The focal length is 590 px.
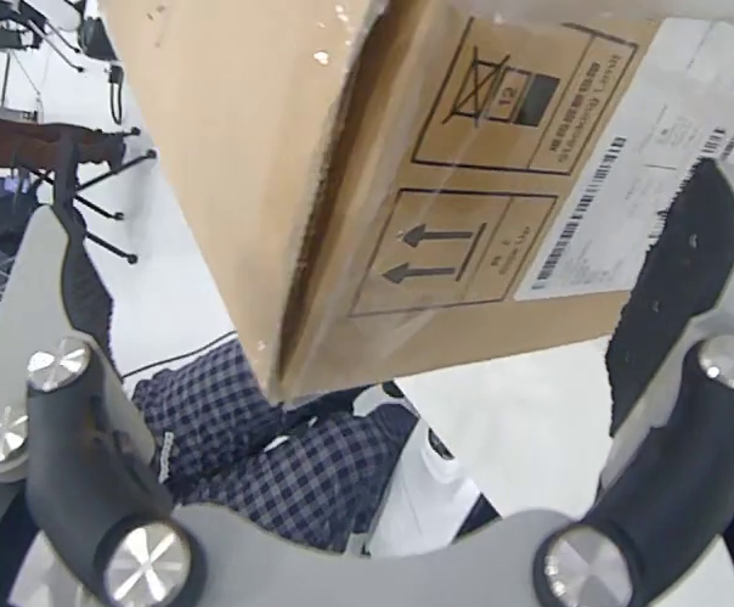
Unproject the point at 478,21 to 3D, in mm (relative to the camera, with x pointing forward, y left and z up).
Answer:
(88, -18, 45)

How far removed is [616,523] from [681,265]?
0.04 m

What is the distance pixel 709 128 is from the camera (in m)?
0.15

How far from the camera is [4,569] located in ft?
0.27

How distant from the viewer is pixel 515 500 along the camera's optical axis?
30.5 cm

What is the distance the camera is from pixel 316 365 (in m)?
0.13

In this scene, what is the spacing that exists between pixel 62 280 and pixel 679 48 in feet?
0.44

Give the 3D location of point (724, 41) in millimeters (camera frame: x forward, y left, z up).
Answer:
(126, -87, 62)

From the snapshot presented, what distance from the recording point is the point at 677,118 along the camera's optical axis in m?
0.14

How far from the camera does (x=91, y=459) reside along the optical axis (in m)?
0.08

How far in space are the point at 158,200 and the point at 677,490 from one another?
300.7cm

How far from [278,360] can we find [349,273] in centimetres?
2.9

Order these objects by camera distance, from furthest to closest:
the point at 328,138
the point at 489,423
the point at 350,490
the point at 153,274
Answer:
the point at 153,274
the point at 350,490
the point at 489,423
the point at 328,138

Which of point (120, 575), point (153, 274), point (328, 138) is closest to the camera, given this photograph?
point (120, 575)

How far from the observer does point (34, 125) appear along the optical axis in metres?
2.91

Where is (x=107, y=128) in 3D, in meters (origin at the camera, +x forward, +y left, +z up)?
(3.451, 1.601, 1.042)

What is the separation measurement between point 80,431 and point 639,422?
7.1 centimetres

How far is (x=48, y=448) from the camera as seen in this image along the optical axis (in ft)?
0.25

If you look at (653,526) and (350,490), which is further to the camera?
(350,490)

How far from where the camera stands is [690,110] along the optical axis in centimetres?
13.8

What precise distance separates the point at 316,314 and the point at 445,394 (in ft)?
0.78

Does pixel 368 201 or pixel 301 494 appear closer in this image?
pixel 368 201

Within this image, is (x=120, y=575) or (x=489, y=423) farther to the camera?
(x=489, y=423)
